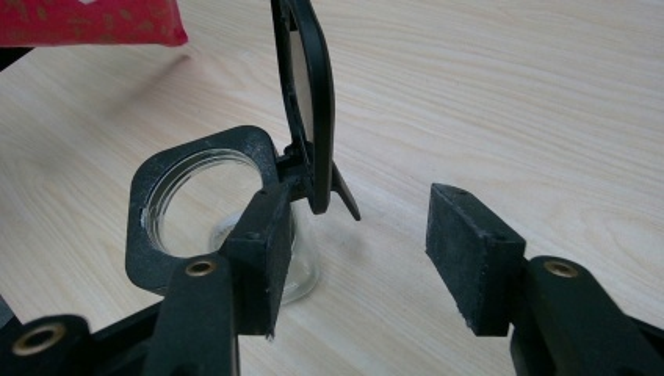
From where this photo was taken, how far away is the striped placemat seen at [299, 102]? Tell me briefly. No striped placemat in view, so I can't say.
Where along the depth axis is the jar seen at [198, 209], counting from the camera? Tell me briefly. Along the camera's viewing axis, the jar seen at [198, 209] is 25.3 cm out.
